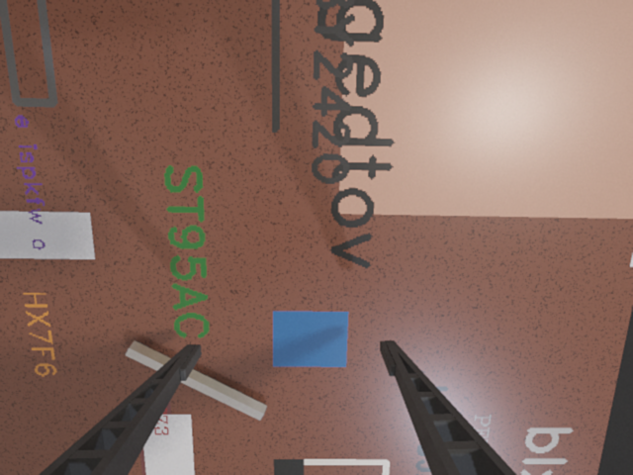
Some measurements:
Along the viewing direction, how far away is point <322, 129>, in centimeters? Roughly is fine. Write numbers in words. seventeen centimetres
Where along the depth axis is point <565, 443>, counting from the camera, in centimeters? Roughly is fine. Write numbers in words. twenty-one centimetres
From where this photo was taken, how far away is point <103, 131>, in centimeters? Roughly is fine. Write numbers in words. seventeen centimetres
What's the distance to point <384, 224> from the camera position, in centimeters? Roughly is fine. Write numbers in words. eighteen centimetres
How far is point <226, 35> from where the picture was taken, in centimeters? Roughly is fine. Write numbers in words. sixteen centimetres
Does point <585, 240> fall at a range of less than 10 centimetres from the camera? no
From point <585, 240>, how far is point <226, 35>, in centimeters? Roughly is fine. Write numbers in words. twenty centimetres
